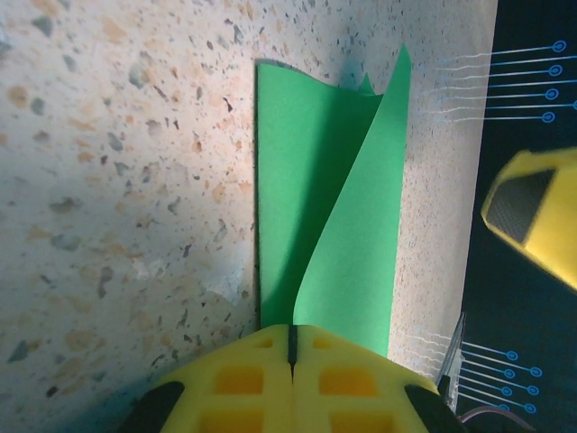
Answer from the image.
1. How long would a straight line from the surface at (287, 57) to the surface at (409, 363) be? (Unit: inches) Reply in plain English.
The 3D distance between the surface at (287, 57) and the surface at (409, 363) comes to 10.6 in.
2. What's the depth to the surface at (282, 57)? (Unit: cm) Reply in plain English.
The distance between the lens and the surface at (282, 57) is 9.0 cm.
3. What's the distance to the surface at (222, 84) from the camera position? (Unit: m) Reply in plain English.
The camera sees the surface at (222, 84) at a depth of 0.074 m.
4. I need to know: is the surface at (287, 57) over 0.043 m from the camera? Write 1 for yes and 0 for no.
1
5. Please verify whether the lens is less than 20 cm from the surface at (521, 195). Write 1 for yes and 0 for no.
1
